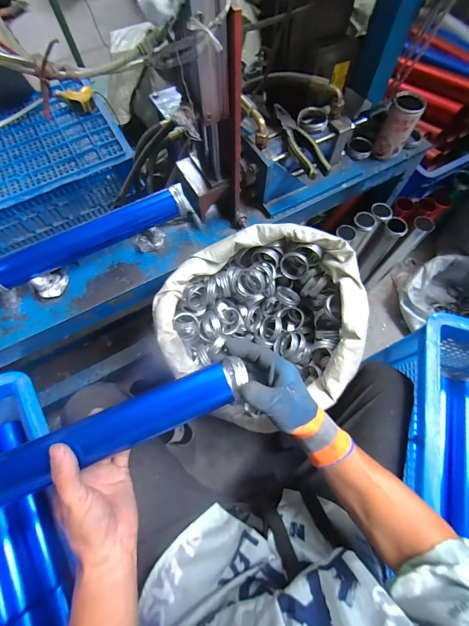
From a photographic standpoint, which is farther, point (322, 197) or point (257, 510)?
point (322, 197)

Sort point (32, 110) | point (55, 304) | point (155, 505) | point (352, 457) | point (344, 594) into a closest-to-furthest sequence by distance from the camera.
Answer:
point (344, 594) < point (352, 457) < point (155, 505) < point (55, 304) < point (32, 110)

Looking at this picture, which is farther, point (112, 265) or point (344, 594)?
point (112, 265)

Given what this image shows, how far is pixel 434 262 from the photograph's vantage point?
0.940 metres

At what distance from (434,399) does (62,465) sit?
0.775 metres

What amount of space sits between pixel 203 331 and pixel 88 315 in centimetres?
22.8

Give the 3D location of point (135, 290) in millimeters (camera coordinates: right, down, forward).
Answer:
(-191, -44, 535)

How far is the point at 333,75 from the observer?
601 millimetres

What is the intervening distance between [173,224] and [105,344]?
0.606m

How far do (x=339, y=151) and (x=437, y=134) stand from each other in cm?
38.4

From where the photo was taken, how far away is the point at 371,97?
61.2 centimetres

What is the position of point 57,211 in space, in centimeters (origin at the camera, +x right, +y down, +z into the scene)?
(-54.2, -31.0, 84.7)

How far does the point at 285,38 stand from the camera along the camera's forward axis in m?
0.589

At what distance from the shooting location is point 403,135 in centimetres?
58.9

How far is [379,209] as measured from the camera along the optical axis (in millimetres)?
778

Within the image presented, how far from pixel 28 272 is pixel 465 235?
4.232 ft

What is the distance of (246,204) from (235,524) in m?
0.584

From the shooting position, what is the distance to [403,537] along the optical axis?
0.312m

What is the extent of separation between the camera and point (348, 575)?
0.907ft

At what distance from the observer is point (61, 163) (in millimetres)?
802

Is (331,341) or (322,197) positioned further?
(322,197)

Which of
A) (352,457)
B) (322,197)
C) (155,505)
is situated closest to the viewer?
(352,457)

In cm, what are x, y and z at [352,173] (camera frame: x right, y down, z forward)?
(26.4, -31.2, 62.1)
